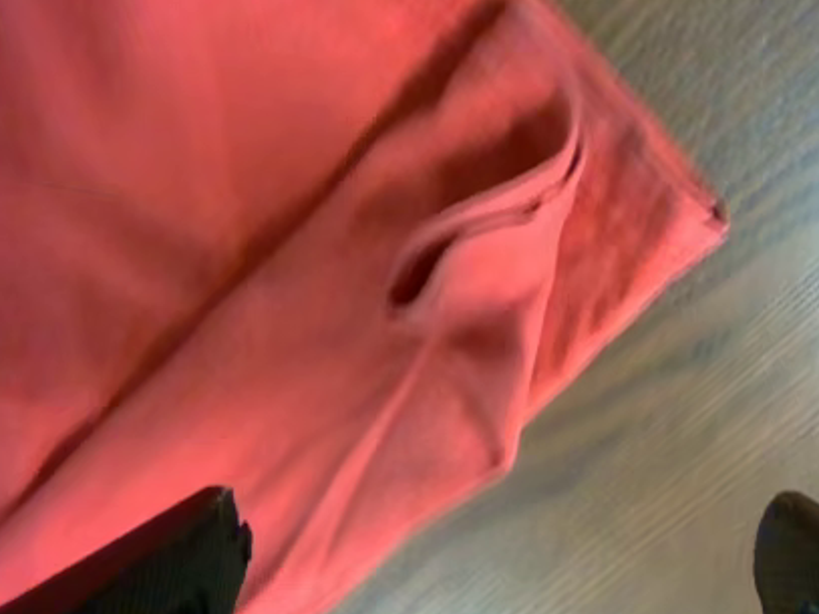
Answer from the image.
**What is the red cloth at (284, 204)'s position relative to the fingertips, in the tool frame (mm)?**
51 millimetres to the left, 24 millimetres up, 76 millimetres forward.

